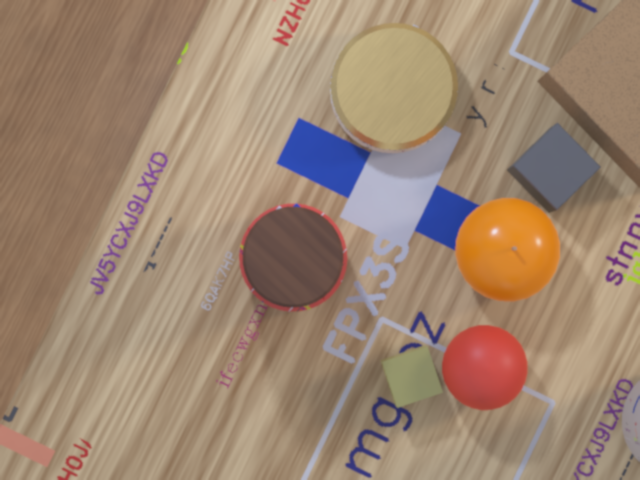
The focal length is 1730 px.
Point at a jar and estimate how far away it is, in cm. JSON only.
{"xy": [293, 257], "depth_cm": 107.3}
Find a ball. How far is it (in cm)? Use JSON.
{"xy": [484, 367], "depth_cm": 112.5}
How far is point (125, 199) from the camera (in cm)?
118.4
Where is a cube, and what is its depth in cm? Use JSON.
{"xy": [553, 168], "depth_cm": 114.4}
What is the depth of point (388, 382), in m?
1.16
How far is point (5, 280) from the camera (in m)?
2.13
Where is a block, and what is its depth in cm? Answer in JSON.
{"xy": [411, 376], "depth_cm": 114.9}
